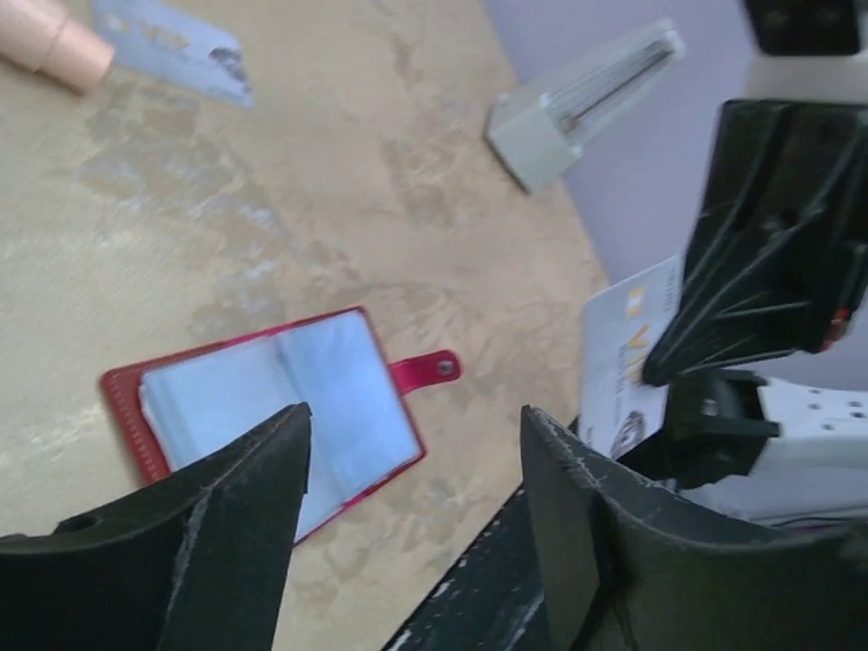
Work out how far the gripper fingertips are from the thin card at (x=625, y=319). roughly 9 cm
